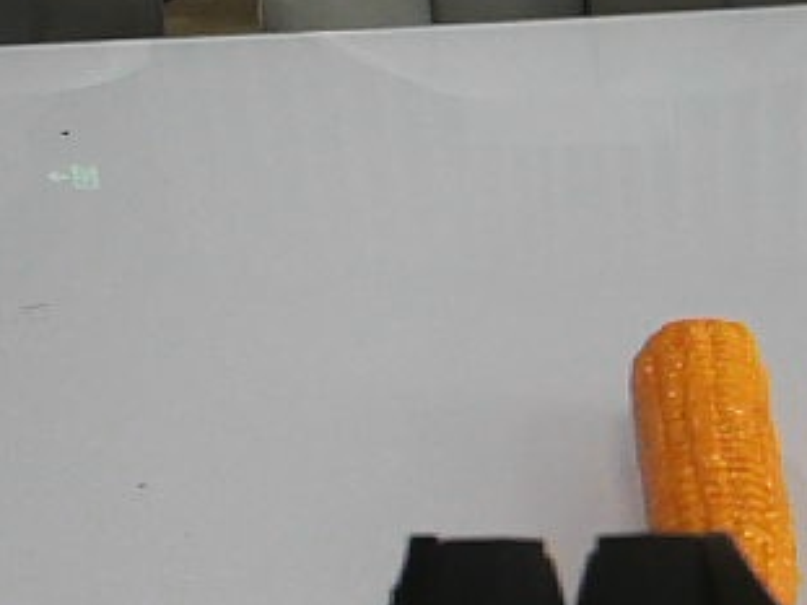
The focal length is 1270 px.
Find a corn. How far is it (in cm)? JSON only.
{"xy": [714, 447], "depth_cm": 36.3}
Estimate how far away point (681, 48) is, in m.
0.814
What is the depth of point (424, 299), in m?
0.535
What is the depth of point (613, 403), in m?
0.459
